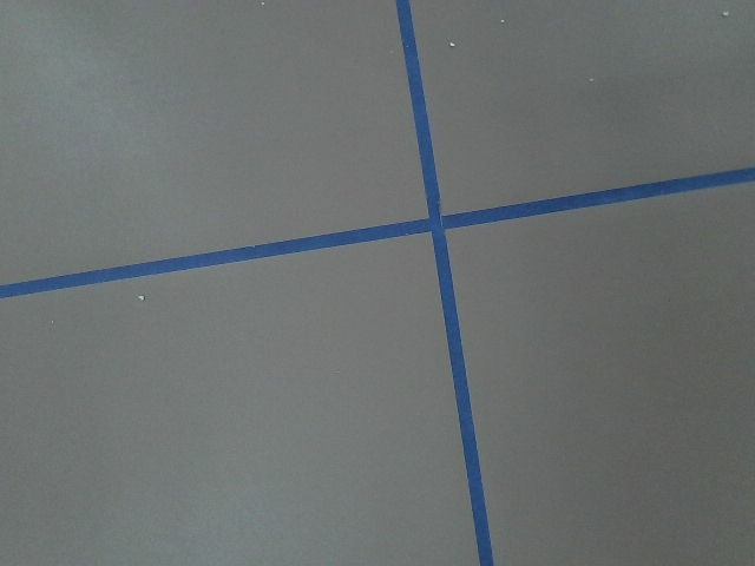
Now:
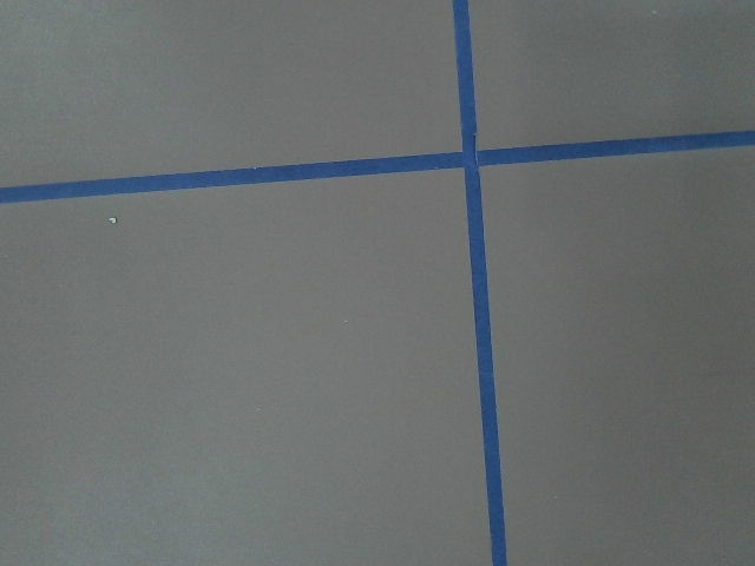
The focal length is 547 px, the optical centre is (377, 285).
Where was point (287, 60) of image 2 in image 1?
[274, 153]
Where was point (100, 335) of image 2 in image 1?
[135, 394]
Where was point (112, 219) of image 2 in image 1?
[141, 297]
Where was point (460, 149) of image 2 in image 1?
[427, 216]
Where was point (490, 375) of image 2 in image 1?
[468, 414]
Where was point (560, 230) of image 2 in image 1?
[522, 280]
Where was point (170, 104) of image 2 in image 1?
[181, 198]
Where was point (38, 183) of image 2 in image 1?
[80, 271]
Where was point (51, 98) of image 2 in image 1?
[87, 201]
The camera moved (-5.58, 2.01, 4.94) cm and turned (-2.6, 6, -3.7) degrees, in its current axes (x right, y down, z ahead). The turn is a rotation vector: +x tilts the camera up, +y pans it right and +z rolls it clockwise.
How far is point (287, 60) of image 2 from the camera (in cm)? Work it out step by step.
In image 1: (274, 153)
Lens distortion: small
Without the rotation = (274, 153) rotated by (2.6, -6, 3.7) degrees = (222, 114)
Shift in x = 222 - 287 = -65 px
Pixels from centre = 222 - 377 = -155 px
Depth = (focal length · move right - pixels from centre · move ahead) / shift = (547 · (-5.58) - (-155) · 4.94) / (-65) = (-3052.26 - (-765.7)) / (-65) = -2286.56 / (-65) = 35.2 cm
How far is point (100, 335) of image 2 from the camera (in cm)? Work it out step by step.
In image 1: (135, 394)
Lens distortion: small
Without the rotation = (135, 394) rotated by (2.6, -6, 3.7) degrees = (59, 355)
Shift in x = 59 - 100 = -41 px
Pixels from centre = 59 - 377 = -318 px
Depth = (focal length · move right - pixels from centre · move ahead) / shift = (547 · (-5.58) - (-318) · 4.94) / (-41) = (-3052.26 - (-1570.92)) / (-41) = -1481.34 / (-41) = 36.1 cm
